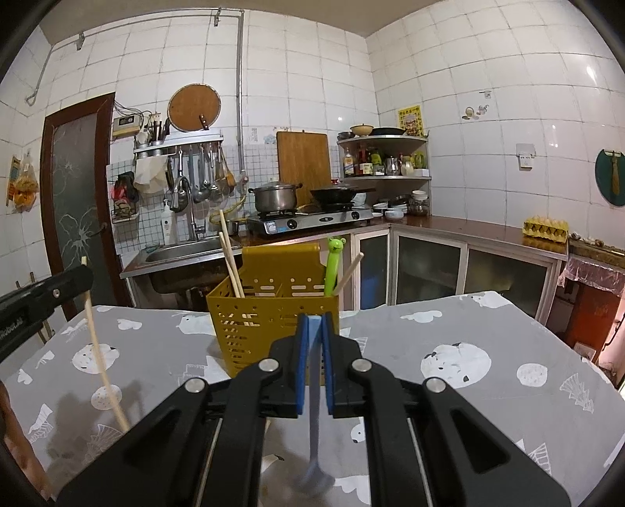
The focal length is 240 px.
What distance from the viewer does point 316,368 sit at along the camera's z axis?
115 mm

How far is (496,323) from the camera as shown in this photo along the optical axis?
0.330m

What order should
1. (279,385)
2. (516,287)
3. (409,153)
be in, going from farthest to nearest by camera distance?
(409,153) > (516,287) > (279,385)

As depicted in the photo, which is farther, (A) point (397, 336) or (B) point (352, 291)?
(B) point (352, 291)

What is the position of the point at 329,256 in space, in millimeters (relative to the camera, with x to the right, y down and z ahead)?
(21, 1, 300)

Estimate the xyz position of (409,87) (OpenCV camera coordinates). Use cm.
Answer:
(83.7, -146.7, 159.2)

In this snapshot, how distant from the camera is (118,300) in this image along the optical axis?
1231mm

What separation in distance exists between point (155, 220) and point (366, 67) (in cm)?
233.8

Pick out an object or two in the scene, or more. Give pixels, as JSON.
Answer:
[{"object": "blue-handled utensil", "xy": [313, 421]}]

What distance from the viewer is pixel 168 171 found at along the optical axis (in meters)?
1.215

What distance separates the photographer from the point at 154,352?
319mm

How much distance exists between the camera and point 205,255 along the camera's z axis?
0.962m

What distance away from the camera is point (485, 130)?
118.0cm

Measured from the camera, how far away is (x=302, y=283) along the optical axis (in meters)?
0.319

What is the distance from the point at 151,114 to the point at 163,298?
4.004ft

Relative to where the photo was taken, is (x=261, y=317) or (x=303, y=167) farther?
(x=303, y=167)

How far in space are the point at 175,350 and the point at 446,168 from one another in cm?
194.5

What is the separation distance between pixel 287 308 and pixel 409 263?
1351 millimetres
